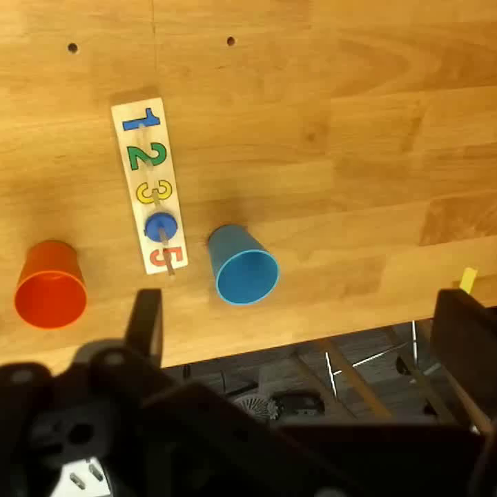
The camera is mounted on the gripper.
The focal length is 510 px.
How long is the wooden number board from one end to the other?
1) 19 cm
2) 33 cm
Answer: 1
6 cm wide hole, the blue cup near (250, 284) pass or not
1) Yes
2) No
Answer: 2
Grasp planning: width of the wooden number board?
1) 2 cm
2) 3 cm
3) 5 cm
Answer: 3
